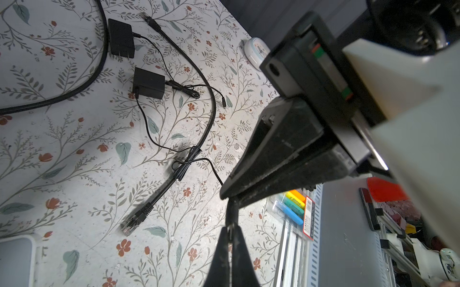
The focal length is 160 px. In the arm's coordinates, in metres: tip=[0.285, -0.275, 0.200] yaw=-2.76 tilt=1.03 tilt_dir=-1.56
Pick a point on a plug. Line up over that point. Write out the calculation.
Plug: pixel (120, 31)
Where the gripper would land: (162, 233)
Error right in the image ≈ -0.127 m
Error up in the image ≈ 0.291 m
Image right, in the arm's axes = (cos(yaw), sin(yaw)) = (cos(-2.76), sin(-2.76)) = (-0.928, -0.372)
Image up, in the arm's axes = (-sin(yaw), cos(yaw)) = (0.372, -0.928)
Move = error right × image right + error up × image up = -0.127 × (-0.928, -0.372) + 0.291 × (0.372, -0.928) = (0.226, -0.223) m
Target = tip + move = (0.285, -0.275) + (0.226, -0.223) = (0.511, -0.498) m
Length of the move = √(0.226² + (-0.223)²) = 0.317 m
Already lined up (within 0.02 m)? 0.317 ≥ 0.02, so no
